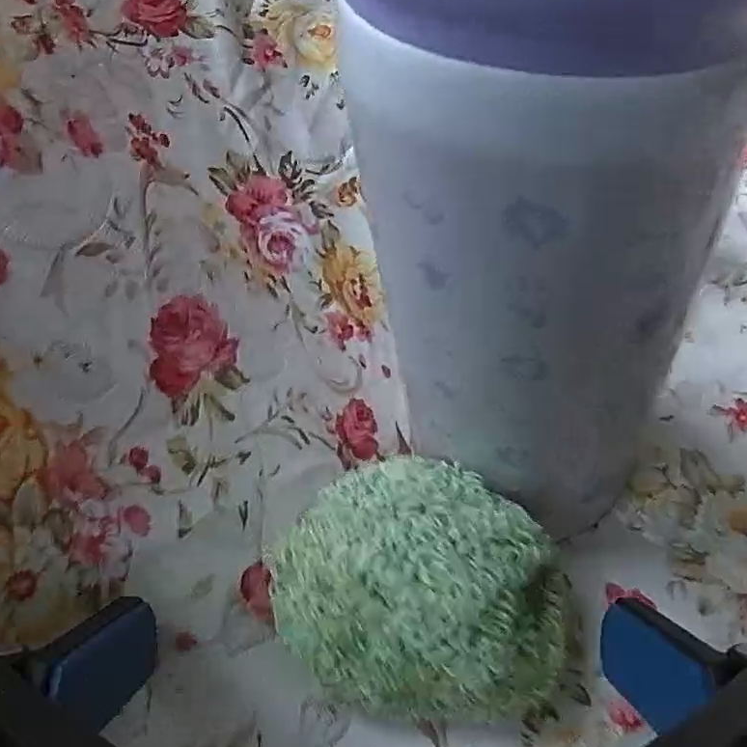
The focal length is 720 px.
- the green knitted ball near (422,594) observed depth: 5 inches.
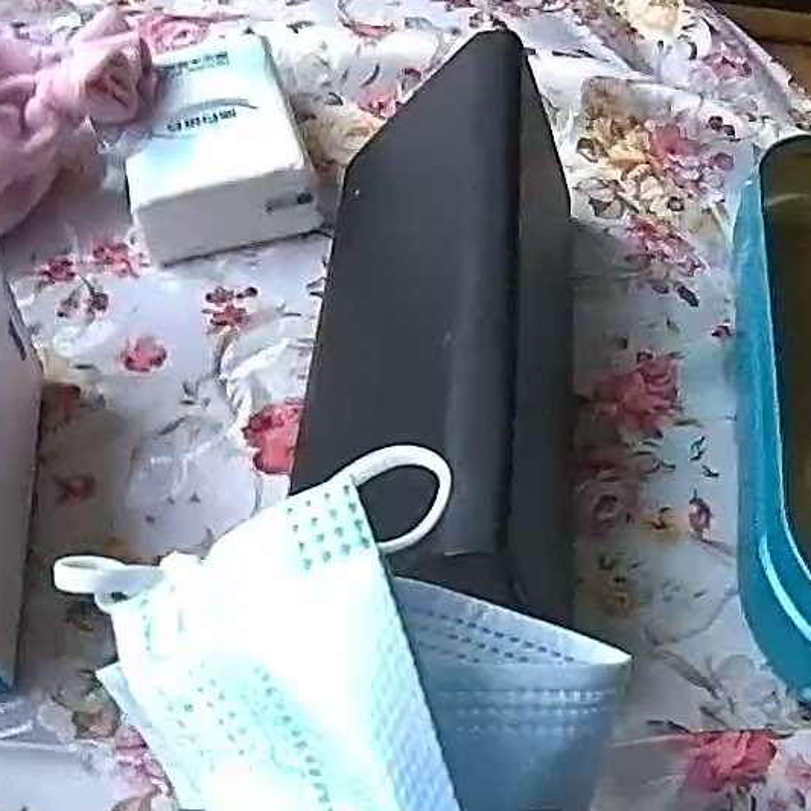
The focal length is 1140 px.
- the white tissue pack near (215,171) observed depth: 12 inches.
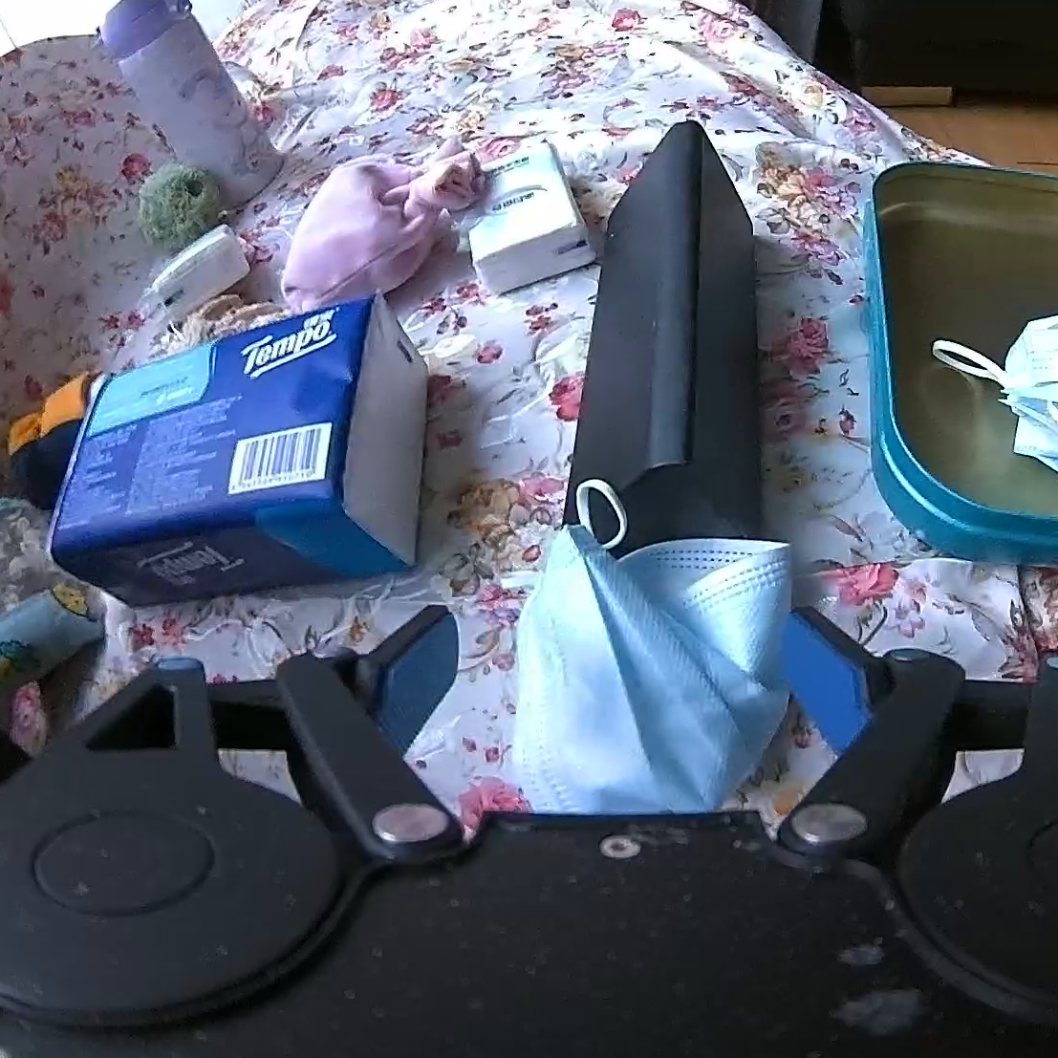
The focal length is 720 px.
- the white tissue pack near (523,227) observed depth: 12 inches.
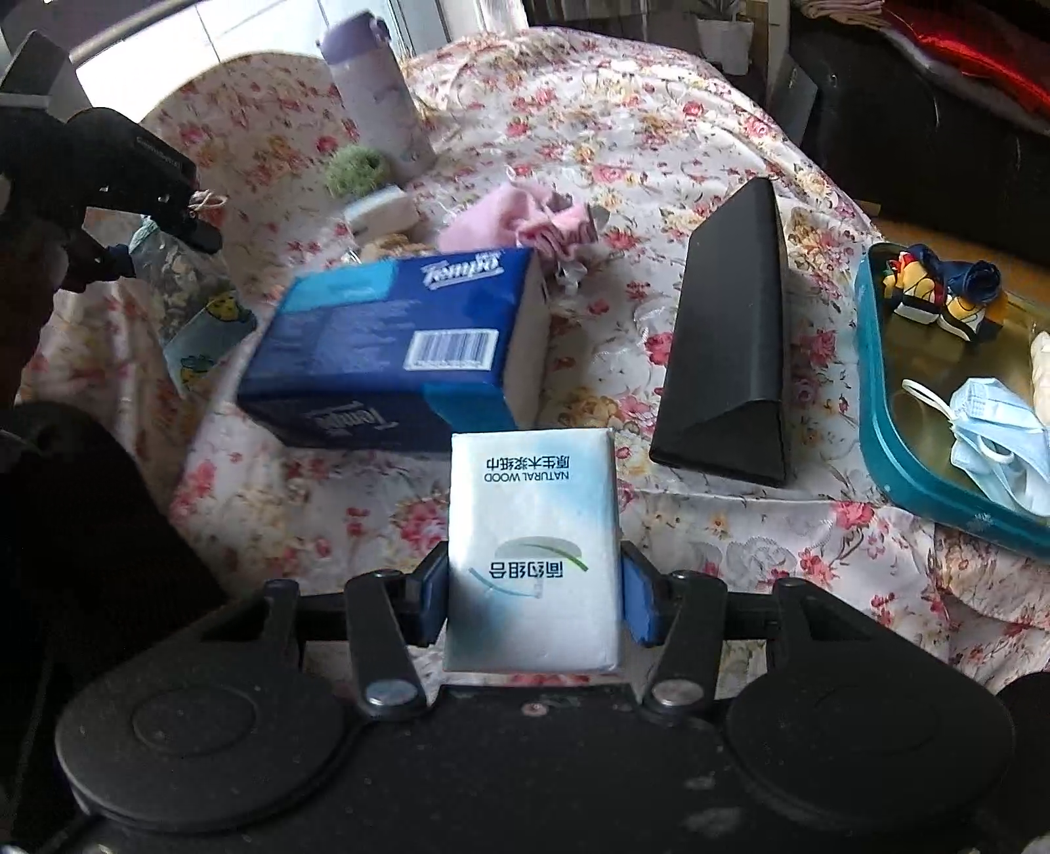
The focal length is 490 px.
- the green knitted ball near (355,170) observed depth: 15 inches.
